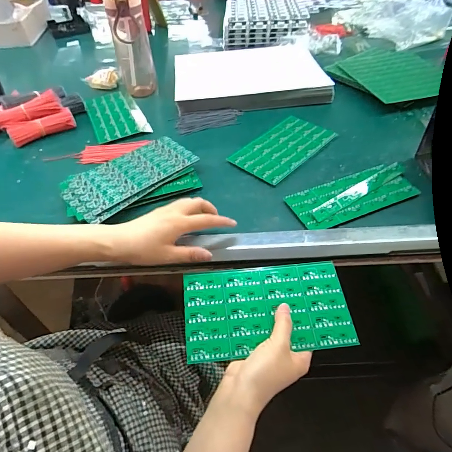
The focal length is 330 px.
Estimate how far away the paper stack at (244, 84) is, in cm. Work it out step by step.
Edges: (174, 96), (334, 82)
Physical size ~ 36.7 cm
Size in pixels = sqrt((334 - 174)**2 + (96 - 82)**2) = 161 px
Depth = focal length * physical size / size in pixels = 330 * 36.7 / 161 = 75.2 cm
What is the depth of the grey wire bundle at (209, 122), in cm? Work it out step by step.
Edges: (176, 125), (242, 113)
Physical size ~ 13.6 cm
Size in pixels = sqrt((242 - 176)**2 + (125 - 113)**2) = 67 px
Depth = focal length * physical size / size in pixels = 330 * 13.6 / 67 = 67.0 cm
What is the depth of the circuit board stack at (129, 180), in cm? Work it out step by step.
Edges: (67, 211), (196, 156)
Physical size ~ 22.6 cm
Size in pixels = sqrt((196 - 67)**2 + (211 - 156)**2) = 140 px
Depth = focal length * physical size / size in pixels = 330 * 22.6 / 140 = 53.3 cm
